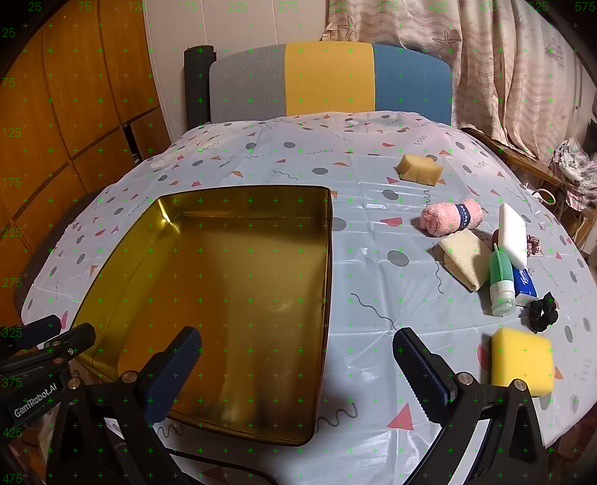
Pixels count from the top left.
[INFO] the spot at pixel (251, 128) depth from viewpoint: 24.6 inches
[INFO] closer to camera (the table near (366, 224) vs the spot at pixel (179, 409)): The spot at pixel (179, 409)
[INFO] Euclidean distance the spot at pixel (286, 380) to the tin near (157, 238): 11.5 inches
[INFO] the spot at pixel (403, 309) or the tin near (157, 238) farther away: The tin near (157, 238)
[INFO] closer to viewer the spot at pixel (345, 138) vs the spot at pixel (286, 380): The spot at pixel (286, 380)
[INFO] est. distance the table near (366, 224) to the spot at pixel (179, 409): 12.5 inches
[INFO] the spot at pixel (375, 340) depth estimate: 7.7 inches
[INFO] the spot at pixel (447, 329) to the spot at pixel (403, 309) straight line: 2.2 inches
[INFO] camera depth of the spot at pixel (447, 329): 7.7 inches
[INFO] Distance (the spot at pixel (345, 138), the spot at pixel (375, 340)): 22.3 inches
